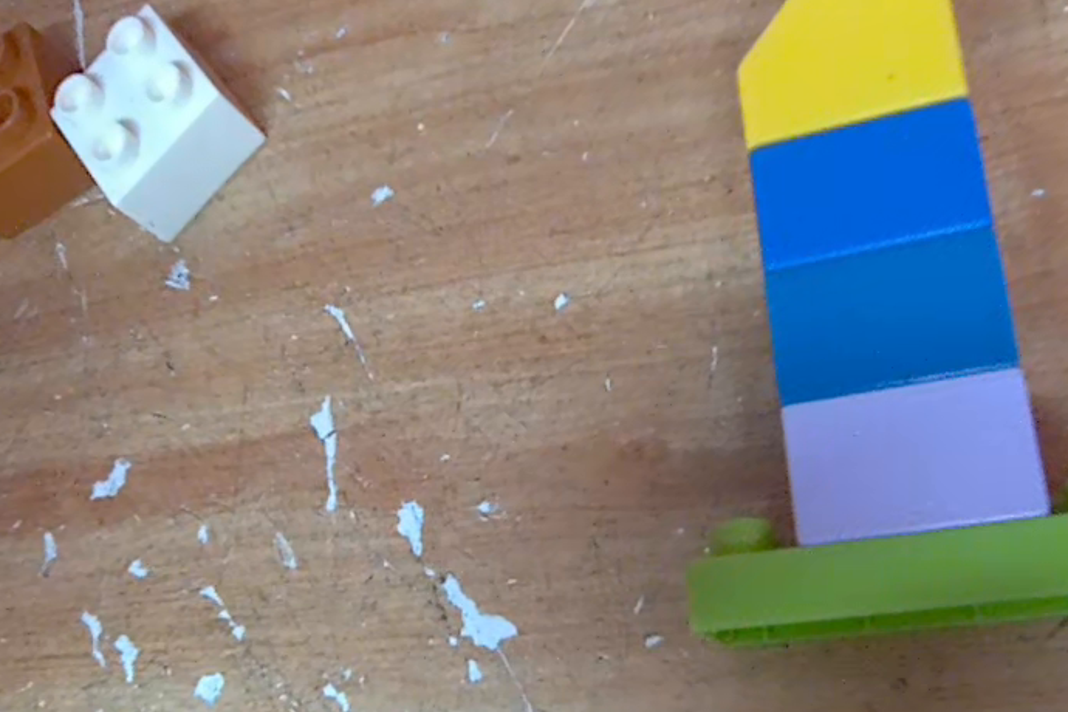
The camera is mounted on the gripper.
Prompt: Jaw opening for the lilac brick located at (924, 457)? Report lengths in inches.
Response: 0.7

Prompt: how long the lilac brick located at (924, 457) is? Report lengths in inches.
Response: 1.3

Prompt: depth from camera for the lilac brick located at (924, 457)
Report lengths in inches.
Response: 5.6

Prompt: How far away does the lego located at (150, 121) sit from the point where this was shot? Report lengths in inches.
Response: 8.6

